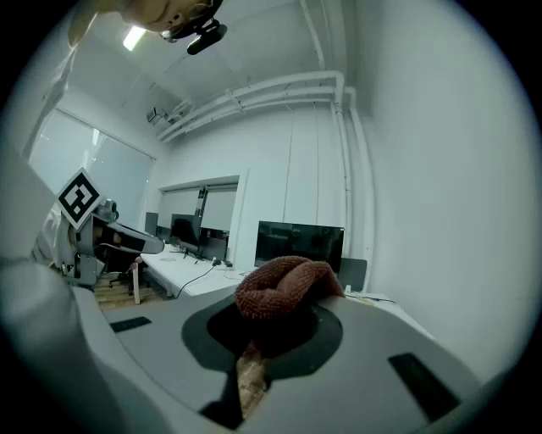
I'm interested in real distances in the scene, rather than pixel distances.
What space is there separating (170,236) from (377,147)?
2.633 m

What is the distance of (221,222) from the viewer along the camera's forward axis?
5.461ft

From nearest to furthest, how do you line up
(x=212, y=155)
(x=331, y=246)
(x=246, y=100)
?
(x=331, y=246), (x=246, y=100), (x=212, y=155)

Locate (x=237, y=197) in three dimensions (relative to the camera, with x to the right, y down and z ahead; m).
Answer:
(-0.346, -0.241, 1.392)

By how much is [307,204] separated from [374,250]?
693 millimetres

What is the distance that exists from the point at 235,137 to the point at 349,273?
2.075 meters

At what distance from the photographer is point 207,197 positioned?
1850mm

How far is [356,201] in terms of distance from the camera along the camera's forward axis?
0.977m

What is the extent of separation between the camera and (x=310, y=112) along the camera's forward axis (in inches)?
51.59

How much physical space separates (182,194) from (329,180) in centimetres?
234.4

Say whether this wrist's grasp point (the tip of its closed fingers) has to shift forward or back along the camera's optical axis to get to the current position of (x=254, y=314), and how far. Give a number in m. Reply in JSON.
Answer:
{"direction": "back", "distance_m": 0.043}

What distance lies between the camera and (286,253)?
884 mm

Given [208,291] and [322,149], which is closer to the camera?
[208,291]

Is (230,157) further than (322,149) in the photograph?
Yes

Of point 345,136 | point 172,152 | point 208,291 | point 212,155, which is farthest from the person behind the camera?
point 172,152

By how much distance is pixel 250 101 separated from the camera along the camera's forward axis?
1328mm

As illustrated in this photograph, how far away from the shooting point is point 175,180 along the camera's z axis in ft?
6.583

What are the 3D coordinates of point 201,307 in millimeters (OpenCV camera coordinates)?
(-40, 52, 62)

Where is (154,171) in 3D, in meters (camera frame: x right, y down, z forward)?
(-2.437, -1.007, 2.106)

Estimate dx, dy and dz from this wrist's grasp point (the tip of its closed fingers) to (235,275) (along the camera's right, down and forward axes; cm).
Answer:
(-26.7, 40.8, 87.3)

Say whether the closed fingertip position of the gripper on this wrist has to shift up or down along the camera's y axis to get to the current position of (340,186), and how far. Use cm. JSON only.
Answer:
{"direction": "up", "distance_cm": 31.8}

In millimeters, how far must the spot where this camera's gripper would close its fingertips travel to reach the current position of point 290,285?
41

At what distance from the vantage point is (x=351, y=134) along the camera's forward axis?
1.089 m

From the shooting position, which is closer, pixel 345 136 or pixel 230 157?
pixel 345 136

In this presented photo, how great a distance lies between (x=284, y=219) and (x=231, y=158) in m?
1.096

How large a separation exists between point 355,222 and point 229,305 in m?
1.160

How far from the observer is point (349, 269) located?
31.35 inches
